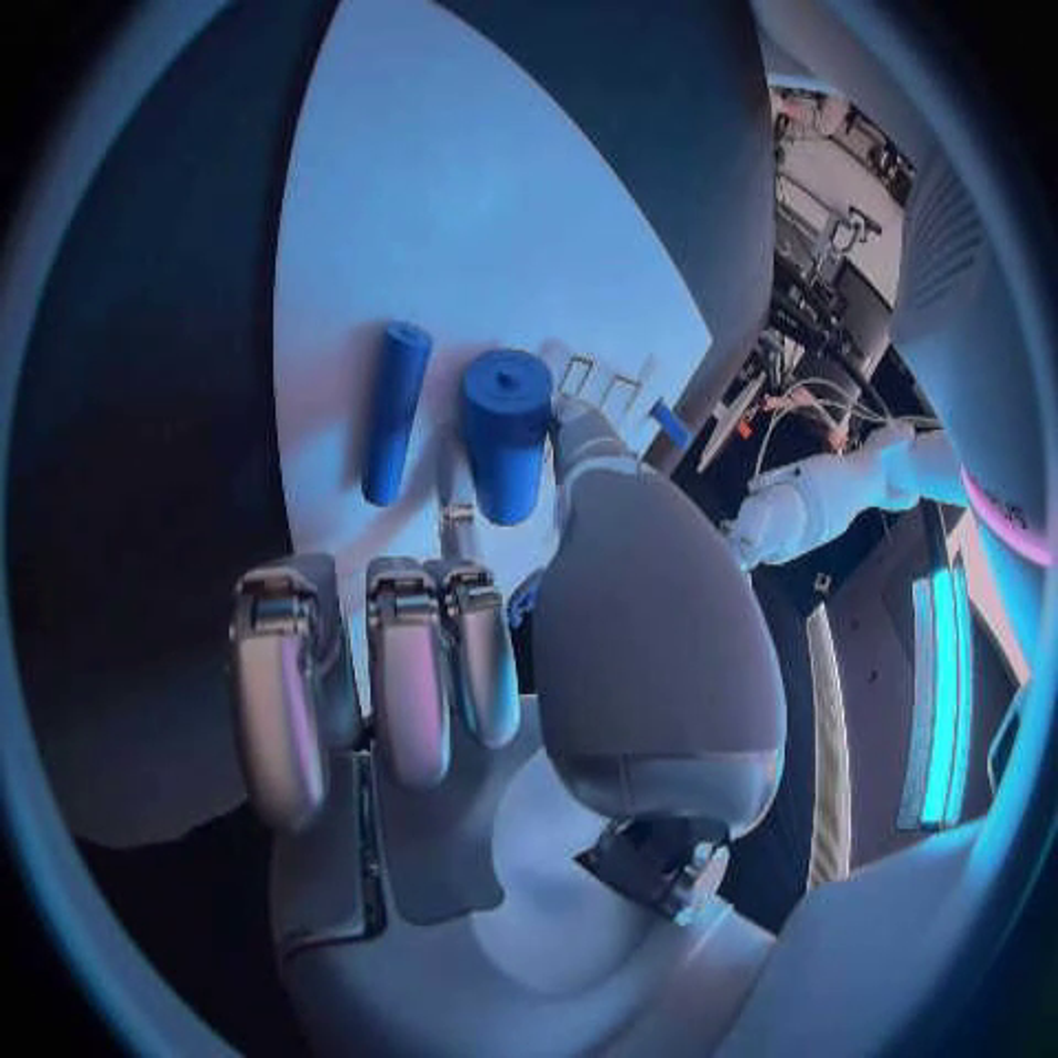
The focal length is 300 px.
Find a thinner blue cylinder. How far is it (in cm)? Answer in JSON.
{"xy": [397, 406], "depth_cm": 8.0}
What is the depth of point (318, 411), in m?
0.077
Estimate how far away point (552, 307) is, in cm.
11.5
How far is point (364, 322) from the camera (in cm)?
7.1
